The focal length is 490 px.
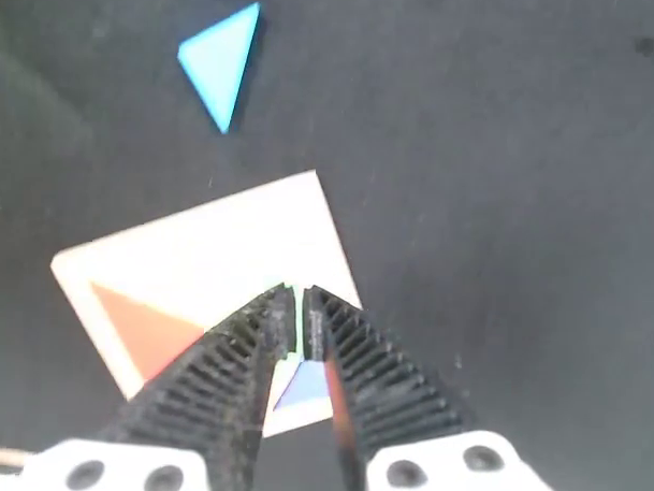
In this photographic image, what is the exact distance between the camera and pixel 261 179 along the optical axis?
0.222m

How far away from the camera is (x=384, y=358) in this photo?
0.099 m

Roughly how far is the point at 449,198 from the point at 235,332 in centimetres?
15.5

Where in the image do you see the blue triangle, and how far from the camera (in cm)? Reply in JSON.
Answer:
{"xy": [220, 62], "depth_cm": 20.2}

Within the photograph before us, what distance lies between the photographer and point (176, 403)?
87mm

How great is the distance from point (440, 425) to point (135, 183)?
17.7 centimetres

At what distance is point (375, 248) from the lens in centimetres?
24.0

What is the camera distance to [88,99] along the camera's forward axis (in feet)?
0.661

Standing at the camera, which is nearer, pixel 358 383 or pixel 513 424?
pixel 358 383

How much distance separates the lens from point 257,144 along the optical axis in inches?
8.50

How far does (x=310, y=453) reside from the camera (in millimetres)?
279

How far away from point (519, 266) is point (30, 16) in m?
0.247

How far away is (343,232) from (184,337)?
0.311 feet

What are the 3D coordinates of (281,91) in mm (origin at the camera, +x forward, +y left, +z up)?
(209, 19, 66)

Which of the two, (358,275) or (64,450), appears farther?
(358,275)

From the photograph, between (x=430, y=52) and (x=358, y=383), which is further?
(x=430, y=52)

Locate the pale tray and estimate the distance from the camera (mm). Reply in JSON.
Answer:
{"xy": [237, 243], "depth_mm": 229}

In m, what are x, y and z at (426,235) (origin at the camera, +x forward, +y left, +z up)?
(0.241, -0.049, 0.005)

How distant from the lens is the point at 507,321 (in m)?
0.263
